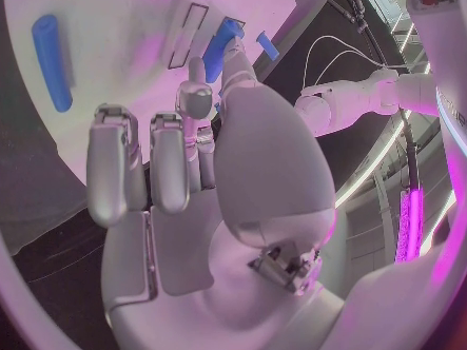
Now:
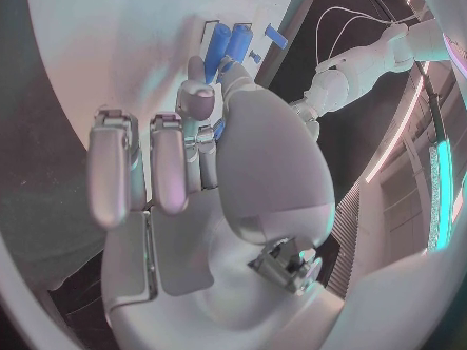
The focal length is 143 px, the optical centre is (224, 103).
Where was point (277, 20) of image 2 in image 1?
[272, 30]
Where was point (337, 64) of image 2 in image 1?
[323, 93]
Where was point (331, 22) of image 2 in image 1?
[324, 50]
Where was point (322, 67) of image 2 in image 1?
[307, 92]
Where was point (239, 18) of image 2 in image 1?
[232, 13]
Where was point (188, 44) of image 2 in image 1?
[168, 24]
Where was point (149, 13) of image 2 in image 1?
out of view
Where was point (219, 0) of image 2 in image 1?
out of view
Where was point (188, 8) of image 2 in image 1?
out of view
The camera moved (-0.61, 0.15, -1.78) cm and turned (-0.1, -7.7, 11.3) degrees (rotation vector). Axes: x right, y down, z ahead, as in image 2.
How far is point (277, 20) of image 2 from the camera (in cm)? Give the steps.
Match in image 1: (272, 30)
Lens distortion: too large to triangulate
Estimated depth ≈ 27.8 cm
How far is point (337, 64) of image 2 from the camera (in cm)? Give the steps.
Match in image 1: (323, 93)
Lens distortion: too large to triangulate
Estimated depth ≈ 31.7 cm
